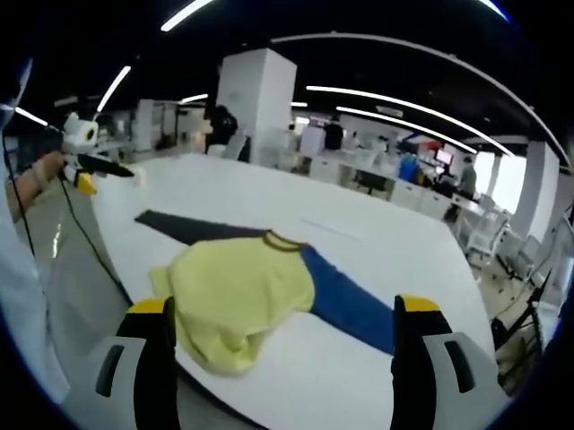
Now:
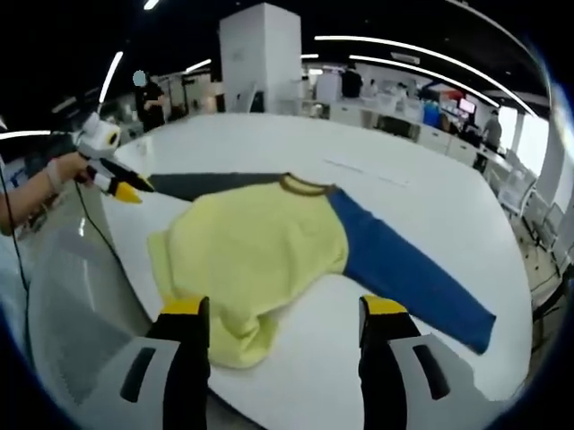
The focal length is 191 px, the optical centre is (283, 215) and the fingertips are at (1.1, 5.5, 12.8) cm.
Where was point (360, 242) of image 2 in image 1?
[325, 290]
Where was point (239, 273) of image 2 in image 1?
[230, 306]
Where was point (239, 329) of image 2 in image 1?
[234, 344]
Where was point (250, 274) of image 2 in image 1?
[239, 307]
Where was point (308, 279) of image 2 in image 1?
[283, 313]
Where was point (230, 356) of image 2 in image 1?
[227, 364]
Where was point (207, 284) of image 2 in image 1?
[207, 312]
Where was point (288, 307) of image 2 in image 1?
[268, 332]
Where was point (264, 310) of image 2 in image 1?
[251, 332]
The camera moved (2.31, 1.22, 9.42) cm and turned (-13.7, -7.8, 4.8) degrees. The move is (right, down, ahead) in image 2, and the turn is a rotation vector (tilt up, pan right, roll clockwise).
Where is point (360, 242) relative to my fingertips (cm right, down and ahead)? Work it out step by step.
Match in image 1: (325, 290)
Lens distortion: small
Corrected for the turn = (325, 290) rotated by (13.7, 7.8, -4.8) degrees = (354, 238)
Disparity in x = 354 − 360 = -6 px, too small to triangulate
Depth by eye ≈ 29.2 cm
Right of the camera ≈ 12.7 cm
Down from the camera ≈ 4.4 cm
Offset = (right, down, depth) − fingertips = (12.7, 4.4, 29.2) − (1.1, 5.5, 12.8) = (11.6, -1.1, 16.4) cm
Would the fingertips close on that exact spot? no
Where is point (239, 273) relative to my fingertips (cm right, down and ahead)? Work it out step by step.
Match in image 1: (230, 306)
Lens distortion: too large to triangulate
Depth by eye ≈ 24.3 cm
Right of the camera ≈ -6.0 cm
Down from the camera ≈ 7.8 cm
Offset = (right, down, depth) − fingertips = (-6.0, 7.8, 24.3) − (1.1, 5.5, 12.8) = (-7.1, 2.3, 11.5) cm
Would the fingertips close on that exact spot? no
